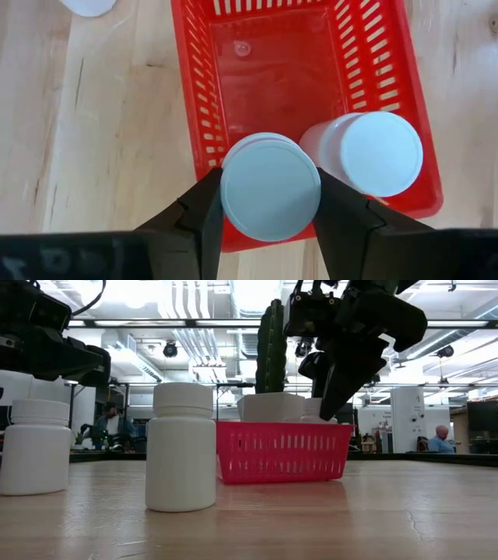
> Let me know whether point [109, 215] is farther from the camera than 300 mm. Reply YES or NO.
NO
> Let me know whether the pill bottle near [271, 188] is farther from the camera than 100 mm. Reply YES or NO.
NO
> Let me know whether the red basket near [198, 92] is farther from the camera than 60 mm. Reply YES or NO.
YES
